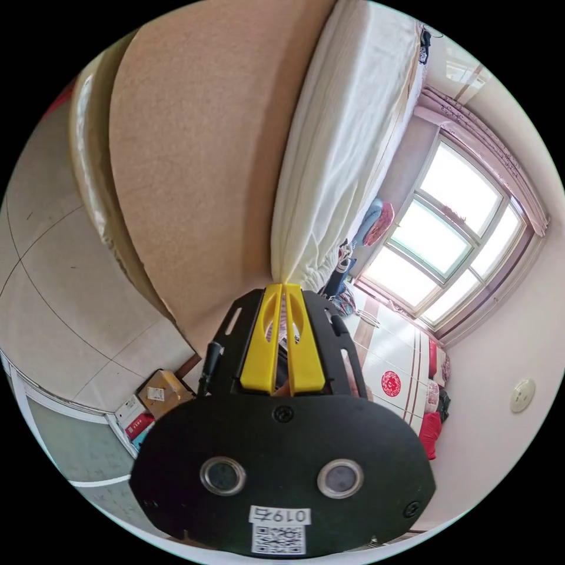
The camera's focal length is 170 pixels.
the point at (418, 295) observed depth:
12.0ft
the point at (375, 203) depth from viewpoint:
7.2ft
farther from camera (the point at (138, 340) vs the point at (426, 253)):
The point at (426, 253)
